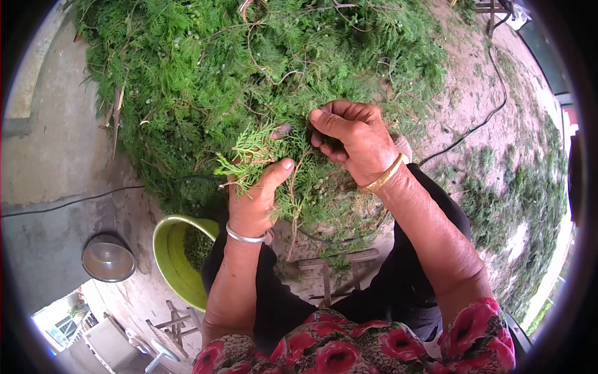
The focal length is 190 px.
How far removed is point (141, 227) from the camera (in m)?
0.879

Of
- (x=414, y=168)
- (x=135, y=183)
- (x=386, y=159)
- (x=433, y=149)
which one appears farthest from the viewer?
(x=135, y=183)

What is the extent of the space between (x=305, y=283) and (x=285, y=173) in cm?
67.0

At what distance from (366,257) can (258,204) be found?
1.996 feet

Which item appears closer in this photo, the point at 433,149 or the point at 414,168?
the point at 414,168

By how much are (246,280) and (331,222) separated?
500 mm

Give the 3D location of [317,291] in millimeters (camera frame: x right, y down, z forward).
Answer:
(117, 484, 725)

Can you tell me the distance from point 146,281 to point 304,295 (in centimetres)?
115.8

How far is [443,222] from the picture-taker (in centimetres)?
16.2

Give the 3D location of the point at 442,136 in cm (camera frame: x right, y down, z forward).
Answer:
(57.9, -16.5, 55.1)

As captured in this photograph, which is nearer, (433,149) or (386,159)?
(386,159)

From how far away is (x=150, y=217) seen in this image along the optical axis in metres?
0.855

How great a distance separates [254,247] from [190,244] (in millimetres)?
716

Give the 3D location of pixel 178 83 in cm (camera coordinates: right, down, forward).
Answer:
(-30.8, -26.2, 41.0)

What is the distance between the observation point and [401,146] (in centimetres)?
56.2

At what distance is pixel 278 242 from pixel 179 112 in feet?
1.892

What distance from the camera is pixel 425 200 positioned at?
166 millimetres

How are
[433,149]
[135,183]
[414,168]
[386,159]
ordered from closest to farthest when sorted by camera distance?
1. [386,159]
2. [414,168]
3. [433,149]
4. [135,183]

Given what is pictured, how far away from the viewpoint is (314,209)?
670 mm

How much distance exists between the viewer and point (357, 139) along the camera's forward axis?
166 millimetres

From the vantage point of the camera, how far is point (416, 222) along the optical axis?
0.176m

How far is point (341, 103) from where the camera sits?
0.652 feet
